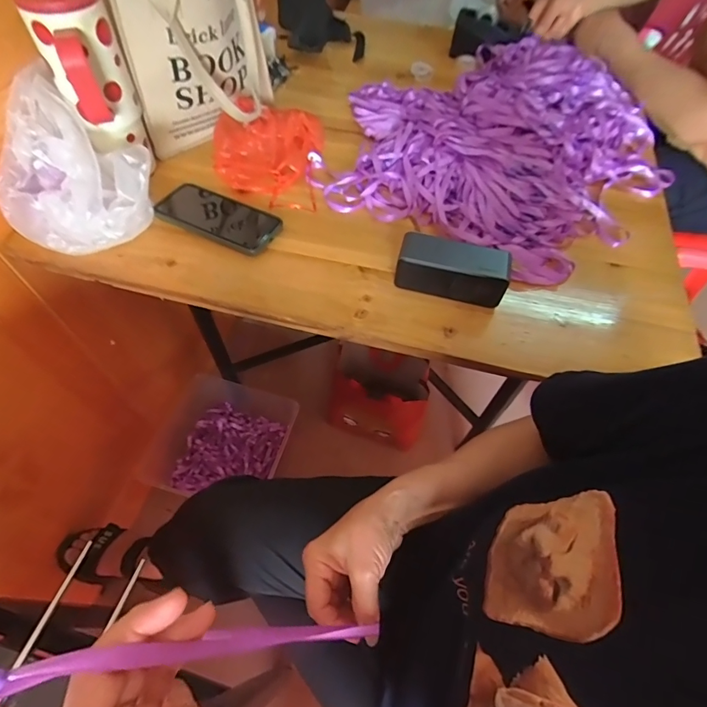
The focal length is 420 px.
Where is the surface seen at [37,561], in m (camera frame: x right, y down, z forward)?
(-0.598, 0.393, 0.794)

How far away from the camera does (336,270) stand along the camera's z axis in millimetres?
546

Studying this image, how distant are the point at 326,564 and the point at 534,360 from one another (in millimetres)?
315

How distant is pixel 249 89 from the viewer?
0.650 meters

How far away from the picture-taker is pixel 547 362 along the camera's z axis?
48.5cm

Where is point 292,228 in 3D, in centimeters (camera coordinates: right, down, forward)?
(-8.4, -17.2, 57.9)

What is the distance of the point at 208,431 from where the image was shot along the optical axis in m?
1.156

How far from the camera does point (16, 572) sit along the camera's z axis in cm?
75.6

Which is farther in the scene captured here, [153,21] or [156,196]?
[156,196]

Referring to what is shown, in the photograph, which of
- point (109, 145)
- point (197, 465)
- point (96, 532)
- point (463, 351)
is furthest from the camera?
point (197, 465)

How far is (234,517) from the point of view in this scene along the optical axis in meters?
0.454

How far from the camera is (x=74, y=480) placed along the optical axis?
0.832m

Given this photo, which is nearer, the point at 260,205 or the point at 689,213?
the point at 260,205

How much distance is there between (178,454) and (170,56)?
0.907m

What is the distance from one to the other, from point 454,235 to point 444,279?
110 mm

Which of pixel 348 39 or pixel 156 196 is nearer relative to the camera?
pixel 156 196

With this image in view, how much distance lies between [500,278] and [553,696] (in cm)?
37.2

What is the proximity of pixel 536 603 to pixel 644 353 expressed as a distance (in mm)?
356

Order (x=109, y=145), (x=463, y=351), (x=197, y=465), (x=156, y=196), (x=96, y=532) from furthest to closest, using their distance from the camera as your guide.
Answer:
(x=197, y=465), (x=96, y=532), (x=156, y=196), (x=109, y=145), (x=463, y=351)

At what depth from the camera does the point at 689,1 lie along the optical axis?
4.186ft

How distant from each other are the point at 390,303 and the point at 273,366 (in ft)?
3.335

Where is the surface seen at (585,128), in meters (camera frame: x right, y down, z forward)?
(0.365, -0.353, 0.660)

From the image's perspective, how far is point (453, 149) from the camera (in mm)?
606
